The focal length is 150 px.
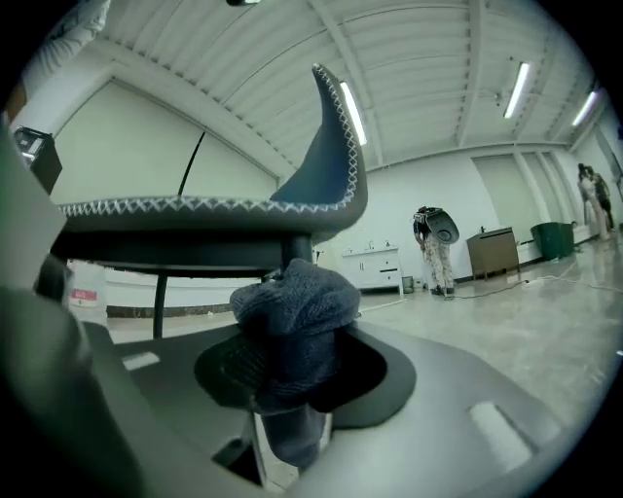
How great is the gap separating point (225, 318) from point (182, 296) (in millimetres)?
459

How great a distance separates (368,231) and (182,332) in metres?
3.287

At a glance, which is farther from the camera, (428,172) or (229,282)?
(428,172)

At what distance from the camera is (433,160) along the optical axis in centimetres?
247.5

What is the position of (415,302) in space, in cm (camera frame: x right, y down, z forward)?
(122.1, 64.7, 143.6)

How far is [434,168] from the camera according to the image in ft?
8.082

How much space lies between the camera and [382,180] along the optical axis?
10.061 feet

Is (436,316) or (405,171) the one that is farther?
(405,171)

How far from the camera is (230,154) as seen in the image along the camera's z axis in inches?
82.85

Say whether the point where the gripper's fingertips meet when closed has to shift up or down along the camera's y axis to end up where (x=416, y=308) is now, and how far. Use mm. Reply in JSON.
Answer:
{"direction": "down", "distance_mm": 536}

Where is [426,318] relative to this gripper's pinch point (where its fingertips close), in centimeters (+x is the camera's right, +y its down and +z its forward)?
(85.9, 47.4, 73.6)

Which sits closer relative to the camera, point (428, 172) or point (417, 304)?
point (417, 304)

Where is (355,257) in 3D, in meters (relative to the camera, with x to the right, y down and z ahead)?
(0.847, 0.200, 2.643)

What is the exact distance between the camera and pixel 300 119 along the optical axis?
2.072 meters

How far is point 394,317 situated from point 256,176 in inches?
119.91

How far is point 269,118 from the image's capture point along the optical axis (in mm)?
1993

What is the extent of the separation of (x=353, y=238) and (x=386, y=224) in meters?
0.780

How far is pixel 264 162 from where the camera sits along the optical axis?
2.712m

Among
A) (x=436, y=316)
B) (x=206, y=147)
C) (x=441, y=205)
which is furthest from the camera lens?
(x=441, y=205)

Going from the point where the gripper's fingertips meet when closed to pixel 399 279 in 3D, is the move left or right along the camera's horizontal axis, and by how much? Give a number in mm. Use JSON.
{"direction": "right", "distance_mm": 1507}

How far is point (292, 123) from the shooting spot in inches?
84.17

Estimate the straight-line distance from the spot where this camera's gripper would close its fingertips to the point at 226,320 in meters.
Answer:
1.364

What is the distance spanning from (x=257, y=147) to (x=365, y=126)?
2024 mm

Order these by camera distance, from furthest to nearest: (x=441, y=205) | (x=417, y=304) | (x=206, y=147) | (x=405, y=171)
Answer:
(x=405, y=171) → (x=441, y=205) → (x=206, y=147) → (x=417, y=304)

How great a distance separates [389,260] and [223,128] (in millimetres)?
3526

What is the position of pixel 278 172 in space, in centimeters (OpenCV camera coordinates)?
(-69.1, -164.7, 303.9)

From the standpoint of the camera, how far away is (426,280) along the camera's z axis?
2245 mm
